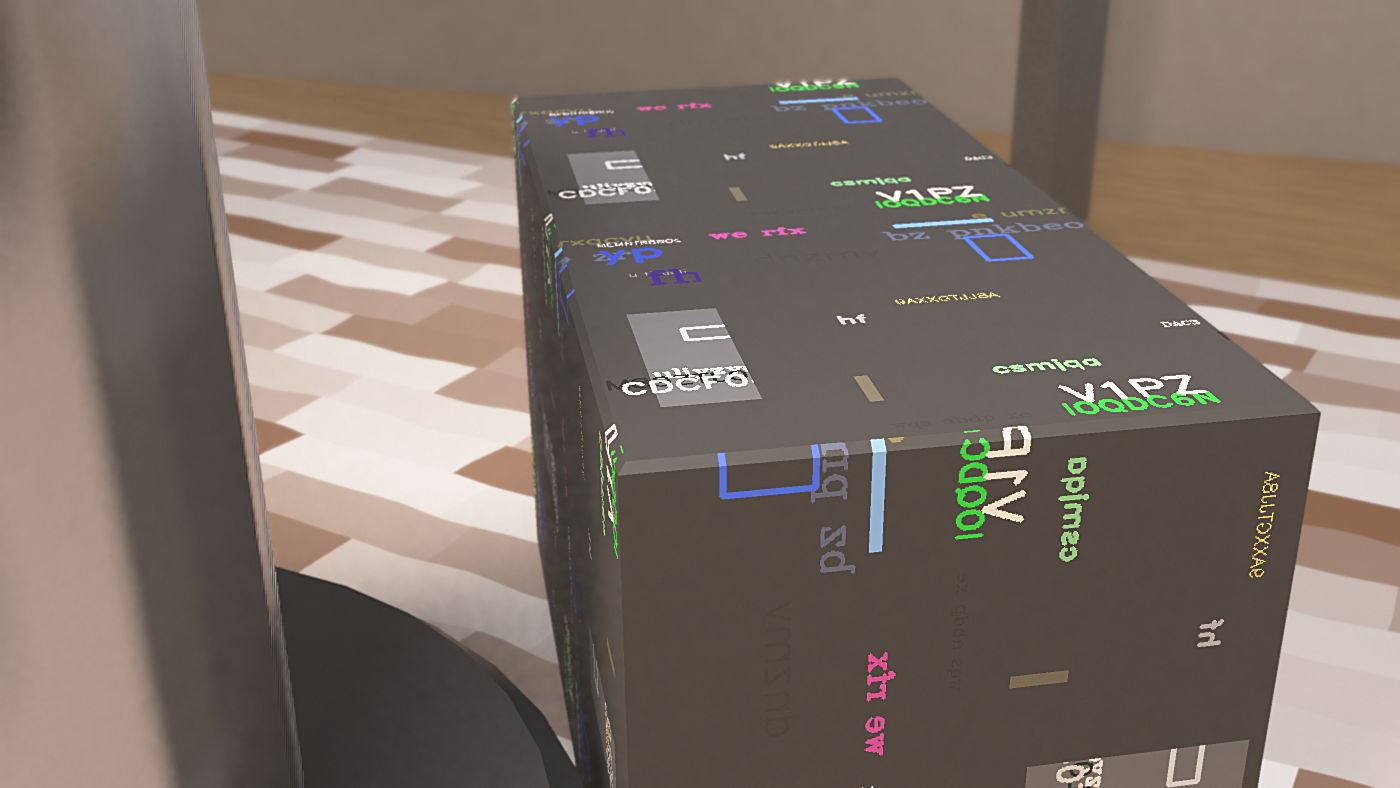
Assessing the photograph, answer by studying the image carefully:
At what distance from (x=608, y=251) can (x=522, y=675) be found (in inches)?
3.37

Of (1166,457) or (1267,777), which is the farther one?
(1267,777)

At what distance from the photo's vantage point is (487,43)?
10.703ft

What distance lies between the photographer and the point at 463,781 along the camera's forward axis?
0.16m

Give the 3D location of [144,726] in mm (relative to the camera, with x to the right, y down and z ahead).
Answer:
(-41, 24, 116)

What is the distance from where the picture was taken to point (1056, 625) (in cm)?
14.1

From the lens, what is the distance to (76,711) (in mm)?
111

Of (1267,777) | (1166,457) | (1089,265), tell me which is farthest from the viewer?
(1267,777)

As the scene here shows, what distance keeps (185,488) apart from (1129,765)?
0.293 feet

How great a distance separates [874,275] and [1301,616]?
0.397 ft

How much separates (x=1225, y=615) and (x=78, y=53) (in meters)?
0.11

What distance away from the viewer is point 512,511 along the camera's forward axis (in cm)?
28.2

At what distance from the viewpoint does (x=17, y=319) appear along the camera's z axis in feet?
0.33

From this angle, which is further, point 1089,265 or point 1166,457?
point 1089,265

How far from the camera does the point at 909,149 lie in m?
0.21

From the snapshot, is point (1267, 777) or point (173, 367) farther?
point (1267, 777)

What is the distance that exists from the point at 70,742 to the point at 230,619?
1.8cm

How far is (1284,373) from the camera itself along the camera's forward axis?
33.4 cm

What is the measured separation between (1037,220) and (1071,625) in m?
0.06

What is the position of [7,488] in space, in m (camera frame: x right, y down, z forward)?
(-0.045, 0.006, 0.102)

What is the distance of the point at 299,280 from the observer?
391 millimetres

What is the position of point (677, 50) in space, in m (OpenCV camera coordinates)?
(-0.045, -0.680, 3.133)

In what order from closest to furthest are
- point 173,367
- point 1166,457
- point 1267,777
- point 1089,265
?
1. point 173,367
2. point 1166,457
3. point 1089,265
4. point 1267,777
